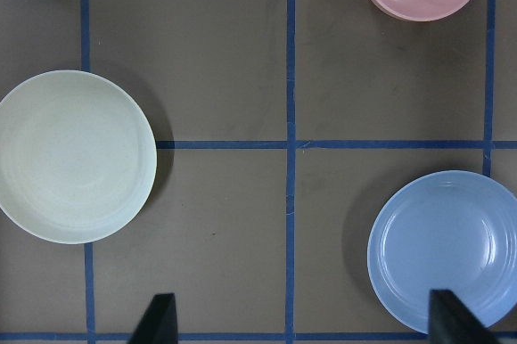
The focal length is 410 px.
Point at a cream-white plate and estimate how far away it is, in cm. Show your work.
Location: (69, 156)
Endpoints: (7, 95), (131, 219)
Span in the image = sqrt((131 - 7)**2 + (219 - 95)**2) = 175 px
Real span ~ 20.0 cm
Depth = focal length * real span / span in the image = 410 * 20.0 / 175 = 46.9 cm
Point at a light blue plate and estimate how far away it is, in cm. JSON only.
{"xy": [452, 251], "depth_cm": 51.0}
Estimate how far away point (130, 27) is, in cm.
49.2
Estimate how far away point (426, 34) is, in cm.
49.6
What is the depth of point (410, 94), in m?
0.500
